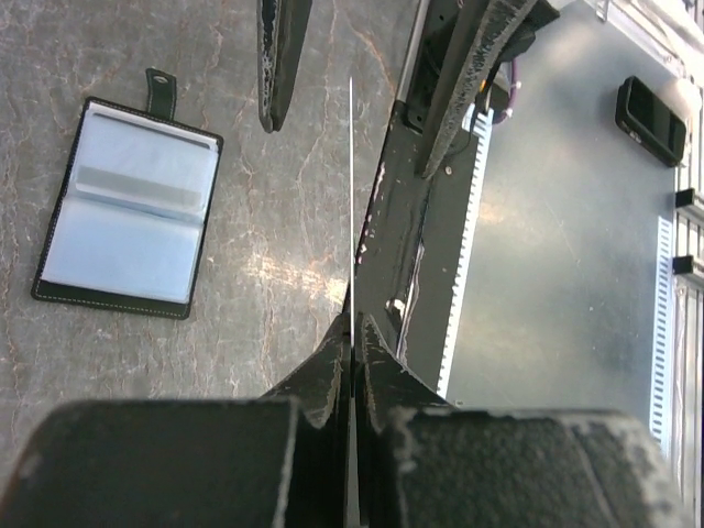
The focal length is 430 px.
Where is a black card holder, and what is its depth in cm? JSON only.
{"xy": [91, 253], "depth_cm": 30.8}
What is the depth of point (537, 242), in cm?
52.6
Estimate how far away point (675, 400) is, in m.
0.606
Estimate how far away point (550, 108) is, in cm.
57.9
